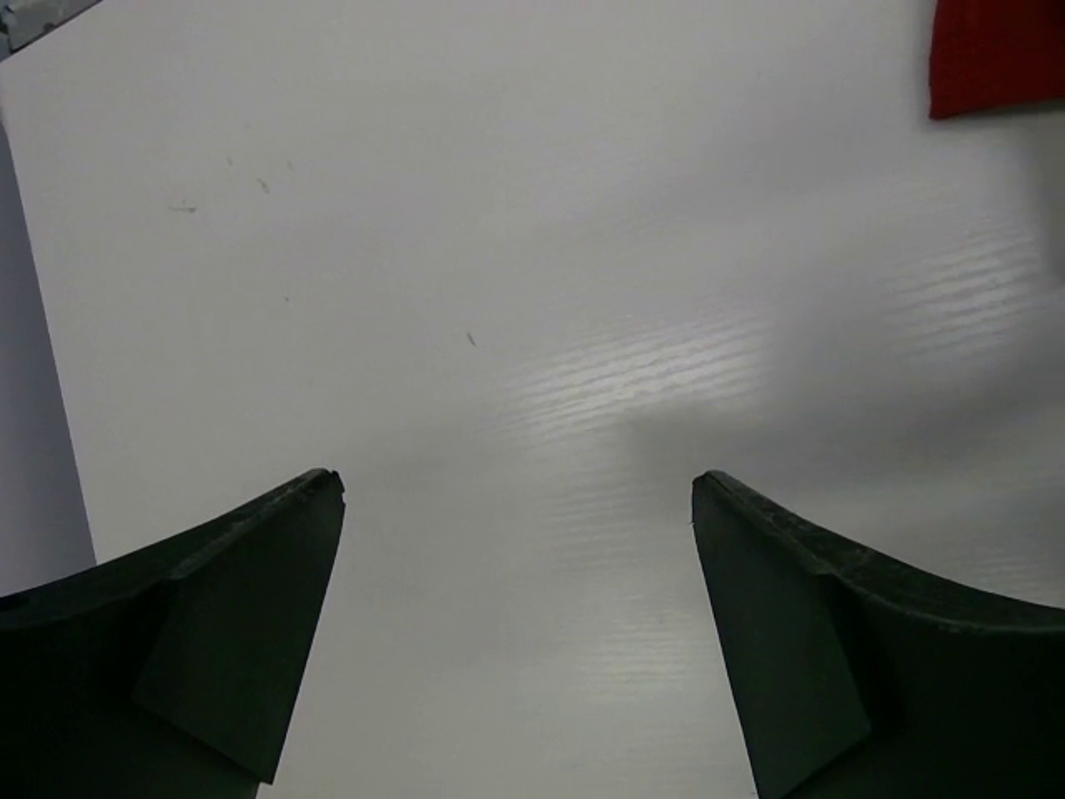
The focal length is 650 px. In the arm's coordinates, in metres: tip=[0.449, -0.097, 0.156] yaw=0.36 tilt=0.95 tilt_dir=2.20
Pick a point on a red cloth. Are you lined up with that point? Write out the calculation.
Red cloth: pixel (995, 49)
Going straight down, the gripper lands at: (638, 449)
Offset right in the picture ≈ 0.128 m
Offset up in the picture ≈ 0.138 m
Picture right, in the arm's axes = (cos(yaw), sin(yaw)) = (cos(0.36), sin(0.36)) = (0.936, 0.352)
Picture up, in the arm's axes = (-sin(yaw), cos(yaw)) = (-0.352, 0.936)
Move = offset right · picture right + offset up · picture up = 0.128 · (0.936, 0.352) + 0.138 · (-0.352, 0.936) = (0.071, 0.174) m
Goal = tip + move = (0.449, -0.097) + (0.071, 0.174) = (0.520, 0.077) m
Distance to move = √(0.071² + 0.174²) = 0.188 m
Lined up (within 0.02 m)? 0.188 ≥ 0.02, so no
